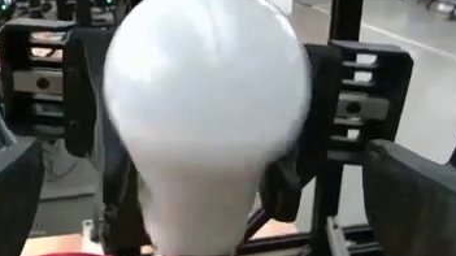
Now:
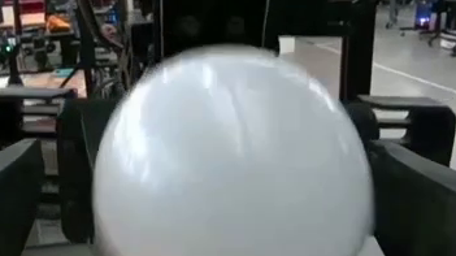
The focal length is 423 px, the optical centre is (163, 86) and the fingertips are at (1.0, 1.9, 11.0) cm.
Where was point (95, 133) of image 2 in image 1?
[97, 58]
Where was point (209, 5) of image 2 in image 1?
out of view
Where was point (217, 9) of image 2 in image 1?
out of view
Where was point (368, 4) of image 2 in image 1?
out of view
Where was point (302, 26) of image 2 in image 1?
out of view
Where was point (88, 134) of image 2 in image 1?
[91, 61]
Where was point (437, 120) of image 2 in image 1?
[398, 64]
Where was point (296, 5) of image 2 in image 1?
out of view
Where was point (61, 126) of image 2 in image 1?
[67, 54]
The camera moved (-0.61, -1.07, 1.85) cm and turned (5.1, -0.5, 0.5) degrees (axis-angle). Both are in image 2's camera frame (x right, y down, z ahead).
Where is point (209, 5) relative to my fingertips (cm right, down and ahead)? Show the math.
Same point in image 1: out of view, so can't triangulate
Depth by eye ≈ 16.5 cm
Right of the camera = (x - centre x) · depth / focal length = (209 - 163) · 16.5 / 423 = 1.8 cm
Down from the camera = (y - centre y) · depth / focal length = (5 - 86) · 16.5 / 423 = -3.2 cm
Offset = (right, down, depth) - fingertips = (1.8, -3.2, 16.5) - (1.0, 1.9, 11.0) = (0.8, -5.1, 5.5) cm
Is that point where the fingertips would close? no
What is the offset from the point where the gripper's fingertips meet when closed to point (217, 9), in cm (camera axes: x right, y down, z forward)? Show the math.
Same point in image 1: out of view, so can't triangulate
Depth by eye ≈ 16.6 cm
Right of the camera = (x - centre x) · depth / focal length = (217 - 163) · 16.6 / 423 = 2.1 cm
Down from the camera = (y - centre y) · depth / focal length = (9 - 86) · 16.6 / 423 = -3.0 cm
Offset = (right, down, depth) - fingertips = (2.1, -3.0, 16.6) - (1.0, 1.9, 11.0) = (1.1, -4.9, 5.6) cm
Is that point where the fingertips would close? no
